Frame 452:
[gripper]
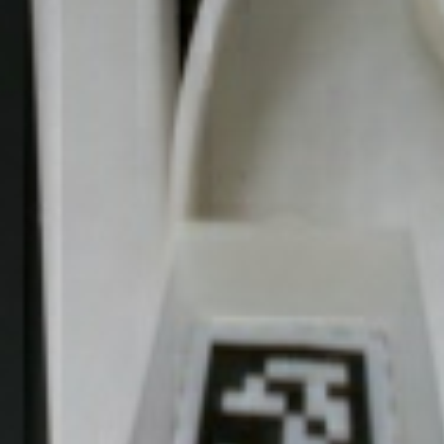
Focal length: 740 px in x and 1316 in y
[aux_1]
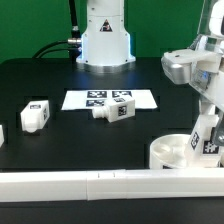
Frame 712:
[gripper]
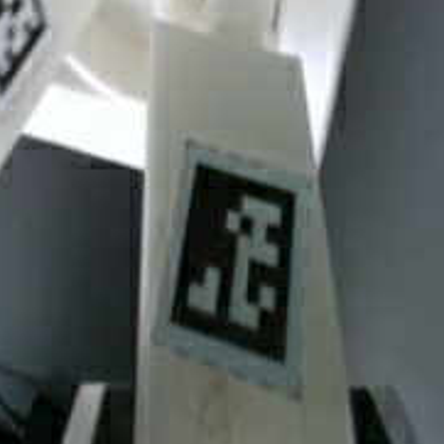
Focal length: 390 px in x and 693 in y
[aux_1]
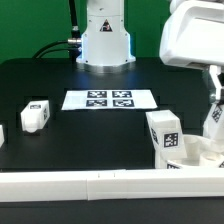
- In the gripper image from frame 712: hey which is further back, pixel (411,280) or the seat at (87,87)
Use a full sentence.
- Comparing the seat at (87,87) and pixel (411,280), the more distant object is pixel (411,280).
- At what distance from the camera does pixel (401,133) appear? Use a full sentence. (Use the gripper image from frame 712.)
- Looking through the camera, pixel (401,133) is about 7.0 inches away.
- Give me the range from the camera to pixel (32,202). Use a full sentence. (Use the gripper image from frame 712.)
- From the lens, pixel (32,202) is about 9.6 inches away.
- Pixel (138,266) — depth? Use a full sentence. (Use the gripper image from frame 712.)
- The estimated depth of pixel (138,266) from the camera is 10.1 inches.
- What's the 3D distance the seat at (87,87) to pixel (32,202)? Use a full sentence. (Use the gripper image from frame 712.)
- The distance separating the seat at (87,87) and pixel (32,202) is roughly 4.4 inches.
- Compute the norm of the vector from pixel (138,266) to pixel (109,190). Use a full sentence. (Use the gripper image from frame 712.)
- Measured point to point, pixel (138,266) and pixel (109,190) are 1.7 inches apart.
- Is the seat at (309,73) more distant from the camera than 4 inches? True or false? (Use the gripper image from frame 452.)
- True
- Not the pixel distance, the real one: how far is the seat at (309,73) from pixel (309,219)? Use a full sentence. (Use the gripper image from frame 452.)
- The real-world distance between the seat at (309,73) and pixel (309,219) is approximately 0.6 inches.
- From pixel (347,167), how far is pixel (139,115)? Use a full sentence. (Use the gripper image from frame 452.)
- The vector from pixel (347,167) to pixel (139,115) has a length of 1.6 inches.
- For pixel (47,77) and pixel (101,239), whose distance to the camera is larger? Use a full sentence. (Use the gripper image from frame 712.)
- Comparing how far pixel (47,77) and pixel (101,239) are from the camera, the farther is pixel (101,239).
